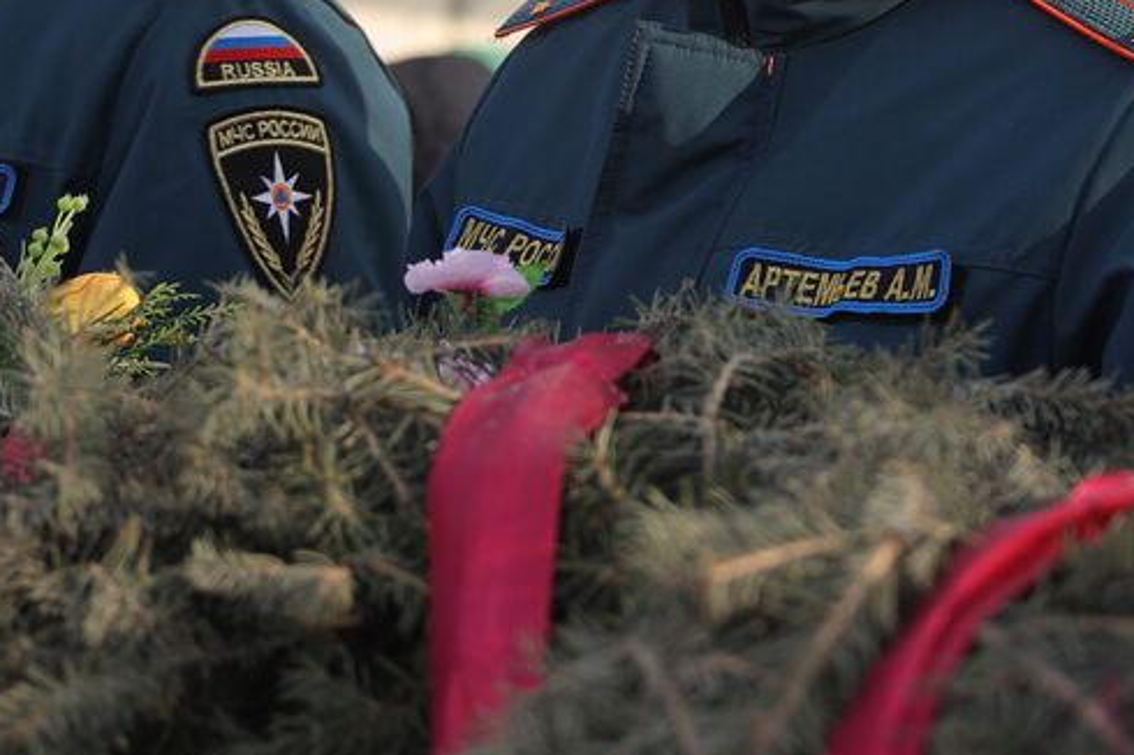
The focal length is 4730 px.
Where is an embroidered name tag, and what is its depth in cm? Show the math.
Pixel: (838, 283)
Opposite edges: (725, 279), (947, 286)
Size in the image = √((947 − 725)² + (286 − 279)²) = 222 px
True size ≈ 12.0 cm
Distance = focal length × true size / size in the image = 4730 × 12.0 / 222 = 255.7 cm
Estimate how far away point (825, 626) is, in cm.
159.1
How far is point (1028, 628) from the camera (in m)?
1.597
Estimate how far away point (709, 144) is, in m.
2.703
